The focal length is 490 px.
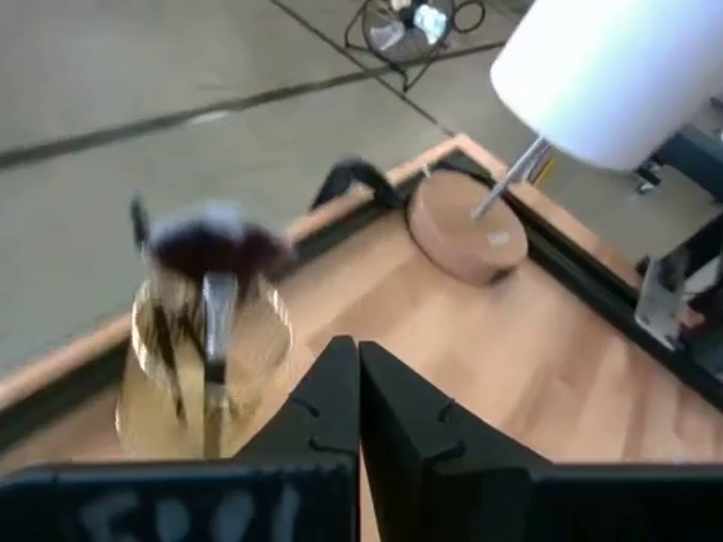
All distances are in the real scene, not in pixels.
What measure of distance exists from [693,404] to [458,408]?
1.959 ft

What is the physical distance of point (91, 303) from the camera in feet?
4.02

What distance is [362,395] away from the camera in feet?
0.28

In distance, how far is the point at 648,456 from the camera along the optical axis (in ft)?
1.53

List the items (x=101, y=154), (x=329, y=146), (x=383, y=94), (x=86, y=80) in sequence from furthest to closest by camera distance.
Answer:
(x=383, y=94) > (x=329, y=146) > (x=86, y=80) > (x=101, y=154)

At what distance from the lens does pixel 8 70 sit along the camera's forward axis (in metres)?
1.62

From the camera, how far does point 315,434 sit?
6.4 centimetres

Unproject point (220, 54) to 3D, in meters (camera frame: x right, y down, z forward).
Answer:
(-0.677, -1.035, 2.283)

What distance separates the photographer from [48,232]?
1297 mm

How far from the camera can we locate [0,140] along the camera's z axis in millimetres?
1420

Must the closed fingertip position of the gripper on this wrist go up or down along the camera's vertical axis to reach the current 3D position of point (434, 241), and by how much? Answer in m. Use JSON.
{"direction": "up", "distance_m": 0.050}

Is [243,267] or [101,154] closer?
[243,267]

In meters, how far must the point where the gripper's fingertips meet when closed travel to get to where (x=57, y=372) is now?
0.24

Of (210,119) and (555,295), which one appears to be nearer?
(555,295)

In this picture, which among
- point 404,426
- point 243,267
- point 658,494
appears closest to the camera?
point 658,494

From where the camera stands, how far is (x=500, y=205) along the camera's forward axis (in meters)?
0.58

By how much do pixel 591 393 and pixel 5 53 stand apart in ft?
7.03

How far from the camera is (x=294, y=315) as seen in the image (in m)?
0.39

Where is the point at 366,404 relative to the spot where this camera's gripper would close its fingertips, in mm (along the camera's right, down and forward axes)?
(1, 4, -23)

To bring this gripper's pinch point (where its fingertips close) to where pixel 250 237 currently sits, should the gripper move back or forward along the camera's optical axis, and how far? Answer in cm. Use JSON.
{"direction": "forward", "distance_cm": 13.2}

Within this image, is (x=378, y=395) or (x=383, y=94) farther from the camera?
(x=383, y=94)

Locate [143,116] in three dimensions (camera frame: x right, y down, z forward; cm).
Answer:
(-82.5, -58.4, 177.7)

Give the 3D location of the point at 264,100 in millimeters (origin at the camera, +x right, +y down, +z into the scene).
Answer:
(-447, -779, 2196)

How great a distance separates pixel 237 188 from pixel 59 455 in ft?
5.14

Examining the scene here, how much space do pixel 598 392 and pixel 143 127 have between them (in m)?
1.75

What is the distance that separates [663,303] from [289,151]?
5.403 ft

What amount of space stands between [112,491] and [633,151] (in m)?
0.45
